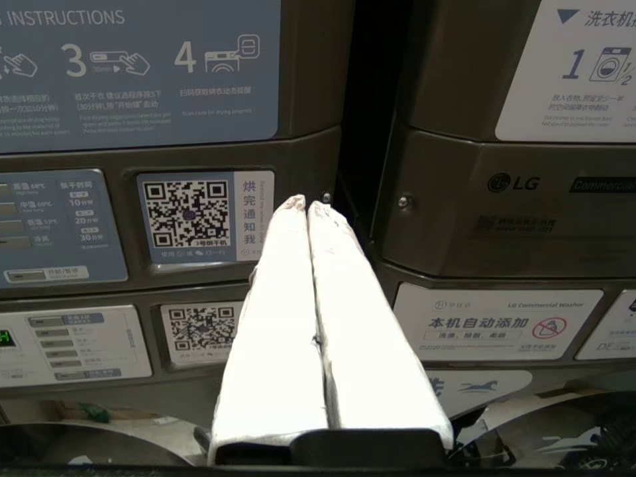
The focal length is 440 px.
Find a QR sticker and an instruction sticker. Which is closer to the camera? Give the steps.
QR sticker: pixel (188, 214), depth ≈ 33.4 cm
Instruction sticker: pixel (465, 325), depth ≈ 43.1 cm
Depths: 33.4 < 43.1
Answer: QR sticker
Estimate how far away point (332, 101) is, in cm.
30.8
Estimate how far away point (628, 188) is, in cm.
32.9
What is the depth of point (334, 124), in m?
0.33
